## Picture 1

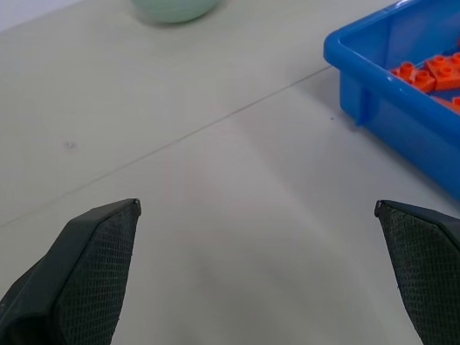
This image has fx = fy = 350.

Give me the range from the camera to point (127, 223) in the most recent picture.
89 millimeters
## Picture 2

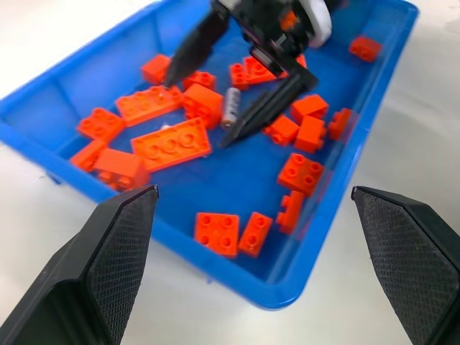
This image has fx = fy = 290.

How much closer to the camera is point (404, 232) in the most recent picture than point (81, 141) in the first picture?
236 millimeters
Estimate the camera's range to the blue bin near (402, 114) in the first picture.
203 millimeters
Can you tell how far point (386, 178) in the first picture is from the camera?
223 millimeters
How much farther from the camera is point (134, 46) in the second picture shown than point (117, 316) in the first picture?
184 millimeters
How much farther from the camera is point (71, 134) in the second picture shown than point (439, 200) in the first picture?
36 millimeters
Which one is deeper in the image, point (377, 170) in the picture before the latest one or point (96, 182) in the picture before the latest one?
Point (96, 182) in the picture before the latest one
